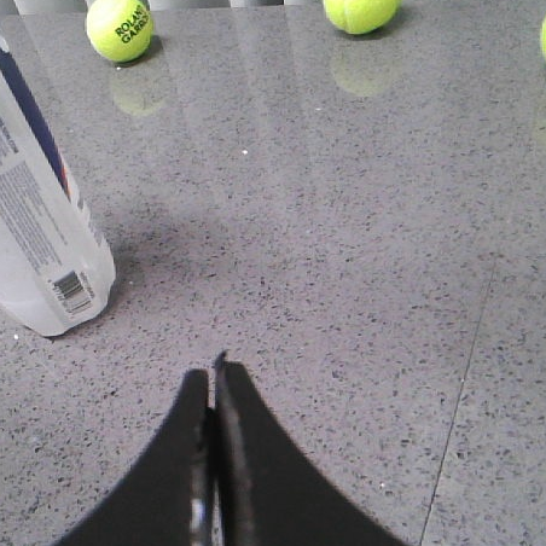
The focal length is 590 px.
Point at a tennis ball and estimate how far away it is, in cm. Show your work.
Position in the image: (118, 23)
Edge pixels: (94, 2), (144, 51)
Apparent size = sqrt((144 - 94)^2 + (51 - 2)^2) = 70 px
Actual size: about 6.8 cm
Depth = focal length * actual size / apparent size = 590 * 6.8 / 70 = 57.3 cm
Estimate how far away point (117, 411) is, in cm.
29.9
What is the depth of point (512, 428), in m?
0.241
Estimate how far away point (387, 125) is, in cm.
41.7
